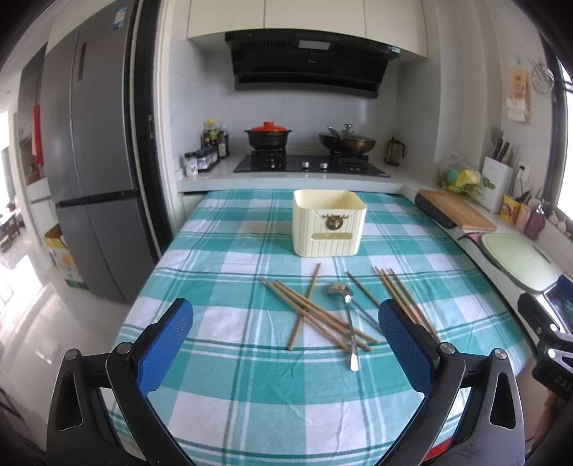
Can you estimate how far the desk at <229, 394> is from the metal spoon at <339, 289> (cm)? approx. 27.5 cm
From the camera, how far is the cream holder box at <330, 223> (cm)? approx. 47.6 cm
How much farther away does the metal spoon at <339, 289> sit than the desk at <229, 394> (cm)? approx. 17.2 cm
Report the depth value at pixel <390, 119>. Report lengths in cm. approx. 124.3 cm
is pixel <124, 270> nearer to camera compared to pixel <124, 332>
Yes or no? no
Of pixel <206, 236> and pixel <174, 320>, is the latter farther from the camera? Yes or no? no
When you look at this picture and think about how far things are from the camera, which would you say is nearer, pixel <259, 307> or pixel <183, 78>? pixel <259, 307>
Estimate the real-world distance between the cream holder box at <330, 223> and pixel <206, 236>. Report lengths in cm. approx. 34.0 cm
